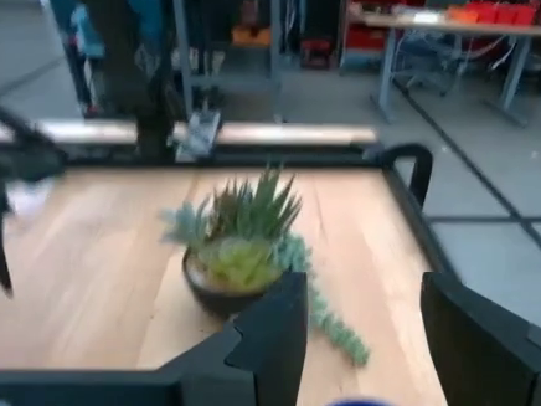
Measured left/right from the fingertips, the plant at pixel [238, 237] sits 9.0cm to the left.
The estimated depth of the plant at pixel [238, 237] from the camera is 36.6cm.
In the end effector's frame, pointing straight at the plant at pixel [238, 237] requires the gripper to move down.
